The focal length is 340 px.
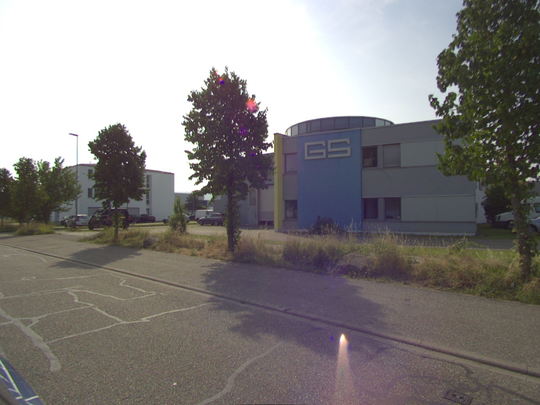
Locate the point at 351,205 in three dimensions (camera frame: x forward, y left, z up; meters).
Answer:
(22.34, -5.41, -0.17)

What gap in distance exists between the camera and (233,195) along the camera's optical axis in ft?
35.5

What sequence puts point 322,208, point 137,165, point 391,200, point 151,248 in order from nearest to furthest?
point 151,248 → point 137,165 → point 391,200 → point 322,208

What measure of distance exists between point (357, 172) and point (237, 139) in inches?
537

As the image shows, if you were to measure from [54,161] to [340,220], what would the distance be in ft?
101

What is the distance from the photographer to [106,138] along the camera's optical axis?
1612 centimetres

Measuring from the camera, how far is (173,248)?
40.4 ft

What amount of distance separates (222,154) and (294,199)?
1423 cm

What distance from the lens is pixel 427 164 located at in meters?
20.4

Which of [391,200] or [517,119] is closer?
[517,119]

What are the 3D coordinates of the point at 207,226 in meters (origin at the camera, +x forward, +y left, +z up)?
(39.97, 7.45, -2.73)

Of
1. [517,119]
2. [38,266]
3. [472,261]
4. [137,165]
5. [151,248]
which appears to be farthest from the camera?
[137,165]

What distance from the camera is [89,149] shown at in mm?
15185

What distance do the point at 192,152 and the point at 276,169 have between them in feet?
10.2

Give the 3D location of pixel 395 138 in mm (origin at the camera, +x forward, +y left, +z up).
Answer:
(21323, -7968, 3957)

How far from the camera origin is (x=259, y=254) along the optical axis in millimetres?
10399

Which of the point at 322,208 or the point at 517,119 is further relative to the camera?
the point at 322,208

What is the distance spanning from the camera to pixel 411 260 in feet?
25.3

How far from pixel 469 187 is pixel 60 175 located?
37.5 meters

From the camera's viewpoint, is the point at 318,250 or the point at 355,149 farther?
the point at 355,149

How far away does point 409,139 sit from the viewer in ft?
68.6

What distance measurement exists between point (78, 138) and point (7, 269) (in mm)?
22756

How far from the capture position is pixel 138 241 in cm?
1602
